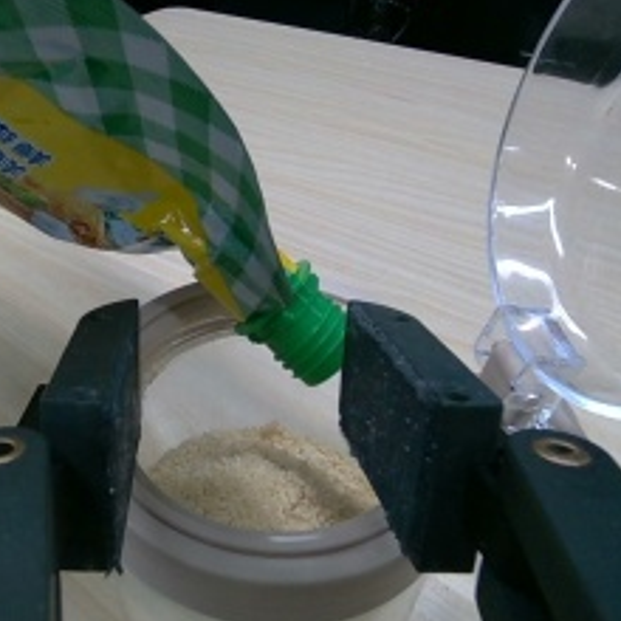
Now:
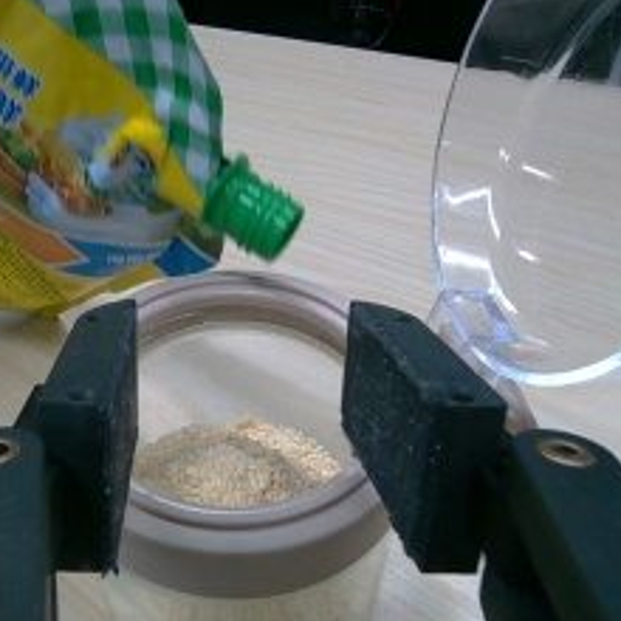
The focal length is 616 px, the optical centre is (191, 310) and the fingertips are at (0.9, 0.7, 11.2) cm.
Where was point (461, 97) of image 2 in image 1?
[525, 105]
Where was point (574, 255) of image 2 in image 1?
out of view
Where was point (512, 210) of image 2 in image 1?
[577, 224]
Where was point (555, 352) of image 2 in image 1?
out of view
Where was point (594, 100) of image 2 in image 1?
out of view
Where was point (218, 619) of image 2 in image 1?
out of view
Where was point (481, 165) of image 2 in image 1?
[544, 175]
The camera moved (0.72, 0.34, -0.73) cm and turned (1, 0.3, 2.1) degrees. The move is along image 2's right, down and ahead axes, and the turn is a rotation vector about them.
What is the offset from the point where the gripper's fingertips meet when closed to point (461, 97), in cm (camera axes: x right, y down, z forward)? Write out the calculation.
Same point in image 1: (525, 105)
Lens distortion: small
Corrected for the turn = (525, 105) rotated by (-1, -0.3, -2.1) degrees = (511, 106)
Disparity in x = 511 − 461 = 50 px
Pixels from centre = 511 − 191 = 320 px
Depth = (focal length × move right − pixels from centre × move ahead) / disparity = (616 × 0.72 − 320 × (-0.73)) / 50 = (443.52 − (-233.6)) / 50 = 677.12 / 50 = 13.5 cm
Right of the camera = (x − centre x) × depth / focal length = (461 − 191) × 13.5 / 616 = 5.9 cm
Down from the camera = (y − centre y) × depth / focal length = (97 − 310) × 13.5 / 616 = -4.7 cm
Offset = (right, down, depth) − fingertips = (5.9, -4.7, 13.5) − (0.9, 0.7, 11.2) = (5.0, -5.4, 2.3) cm
Between the fingers? no
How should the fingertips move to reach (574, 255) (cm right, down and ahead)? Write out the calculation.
Same point in image 1: out of view, so can't triangulate
Depth ≈ 11.3 cm
Right of the camera = (x − centre x) × depth / focal length = (574 − 191) × 11.3 / 616 = 7.0 cm
Down from the camera = (y − centre y) × depth / focal length = (255 − 310) × 11.3 / 616 = -1.0 cm
Offset = (right, down, depth) − fingertips = (7.0, -1.0, 11.3) − (0.9, 0.7, 11.2) = (6.1, -1.7, 0.1) cm
Between the fingers? no
